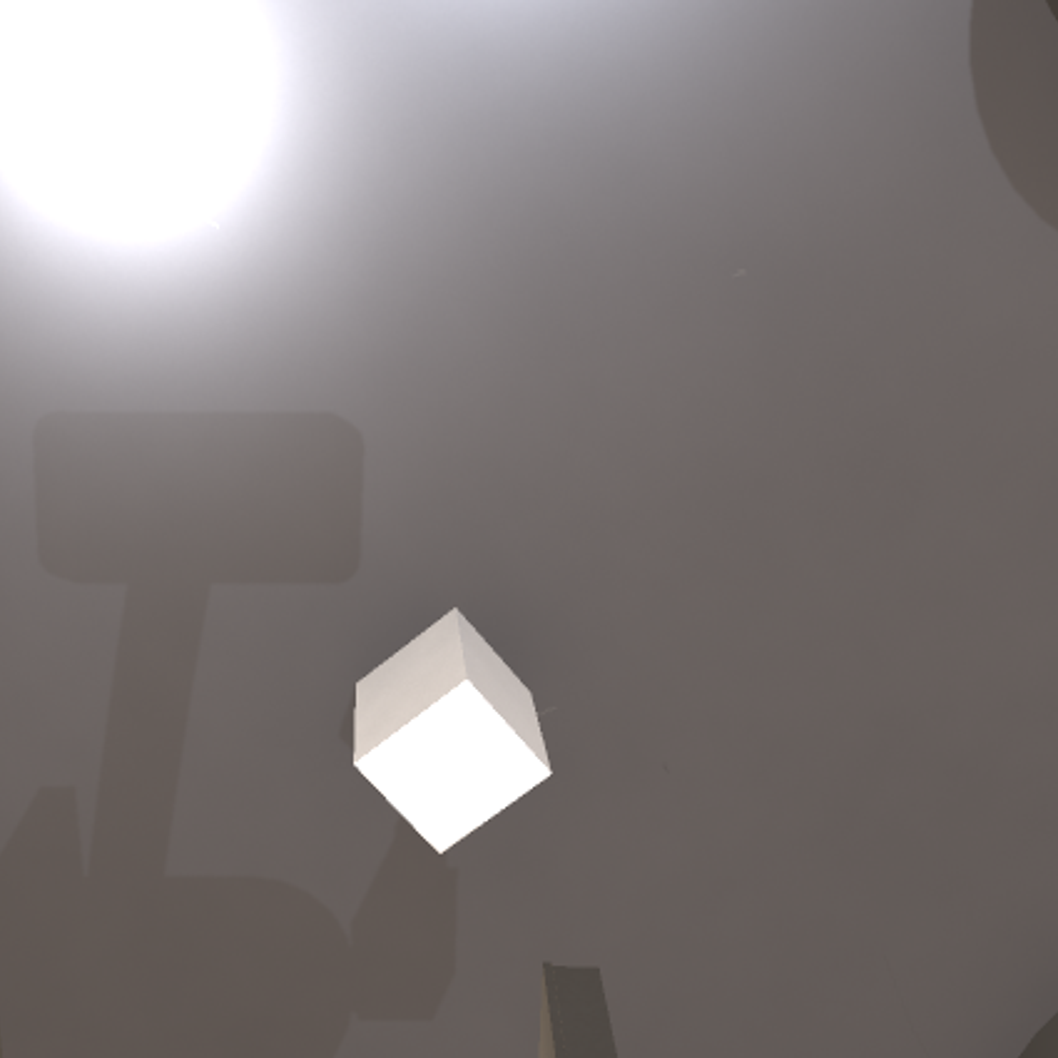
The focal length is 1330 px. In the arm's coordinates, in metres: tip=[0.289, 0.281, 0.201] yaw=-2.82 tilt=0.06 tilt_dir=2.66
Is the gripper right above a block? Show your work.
Block: pixel (449, 733)
Going straight down, the gripper lands at: (310, 655)
Gap right in the image ≈ 0.028 m
Gap up in the image ≈ 0.000 m
Image right, in the arm's axes = (cos(yaw), sin(yaw)) = (cos(-2.82), sin(-2.82)) = (-0.949, -0.316)
Image up, in the arm's axes = (-sin(yaw), cos(yaw)) = (0.316, -0.949)
Move = gap right × image right + gap up × image up = 0.028 × (-0.949, -0.316) + 0.000 × (0.316, -0.949) = (-0.027, -0.009) m
New position = tip + move = (0.289, 0.281) + (-0.027, -0.009) = (0.262, 0.272) m
Distance to move = √((-0.027)² + (-0.009)²) = 0.028 m
Lined up (within 0.02 m)? 0.028 ≥ 0.02, so no
